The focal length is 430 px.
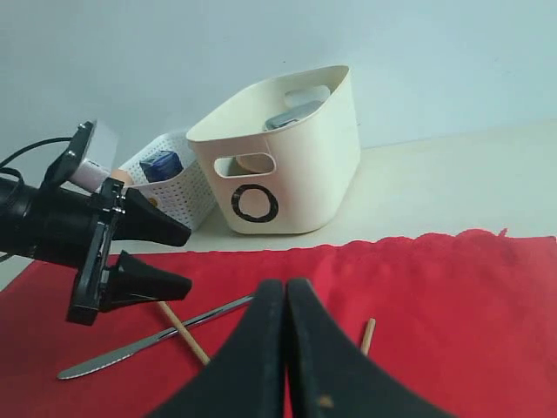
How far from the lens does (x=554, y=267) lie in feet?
1.233

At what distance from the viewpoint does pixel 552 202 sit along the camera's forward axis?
47.4 centimetres

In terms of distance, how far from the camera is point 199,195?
2.153ft

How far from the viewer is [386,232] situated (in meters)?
0.501

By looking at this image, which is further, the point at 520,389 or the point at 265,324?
the point at 520,389

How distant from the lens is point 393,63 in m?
0.654

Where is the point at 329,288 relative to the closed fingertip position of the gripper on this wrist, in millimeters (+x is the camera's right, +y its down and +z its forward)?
(50, 61, 305)

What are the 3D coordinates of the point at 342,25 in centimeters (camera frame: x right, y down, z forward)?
(9.7, -25.0, 64.5)

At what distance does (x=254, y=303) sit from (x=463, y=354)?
28.5 centimetres

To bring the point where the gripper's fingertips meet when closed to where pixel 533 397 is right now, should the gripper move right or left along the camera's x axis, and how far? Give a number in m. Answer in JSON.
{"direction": "right", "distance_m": 0.166}

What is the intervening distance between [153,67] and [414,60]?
0.440 m

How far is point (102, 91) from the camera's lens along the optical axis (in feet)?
2.680

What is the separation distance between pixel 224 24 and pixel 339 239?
1.316ft

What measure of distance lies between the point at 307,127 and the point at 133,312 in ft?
0.923

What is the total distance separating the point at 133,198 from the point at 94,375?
0.181 metres

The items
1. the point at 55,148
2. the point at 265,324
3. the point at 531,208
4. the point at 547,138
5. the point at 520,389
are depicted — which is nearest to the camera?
the point at 265,324

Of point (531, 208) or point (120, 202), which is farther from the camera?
point (531, 208)

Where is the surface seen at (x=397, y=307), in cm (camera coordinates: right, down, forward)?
(10.7, 10.3, 38.5)

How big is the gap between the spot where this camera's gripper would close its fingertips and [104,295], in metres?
0.224

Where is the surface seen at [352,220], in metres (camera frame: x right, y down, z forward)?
(0.095, 0.035, 0.543)

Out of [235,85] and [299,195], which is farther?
[235,85]

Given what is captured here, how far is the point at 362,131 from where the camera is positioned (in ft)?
2.362

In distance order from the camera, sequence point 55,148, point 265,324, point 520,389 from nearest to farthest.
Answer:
1. point 265,324
2. point 520,389
3. point 55,148

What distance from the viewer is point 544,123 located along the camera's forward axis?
63.7cm

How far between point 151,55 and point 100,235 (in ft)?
1.733

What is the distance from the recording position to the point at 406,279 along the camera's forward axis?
413 mm

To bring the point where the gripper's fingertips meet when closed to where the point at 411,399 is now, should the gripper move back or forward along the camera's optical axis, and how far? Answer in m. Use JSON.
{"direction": "back", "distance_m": 0.057}
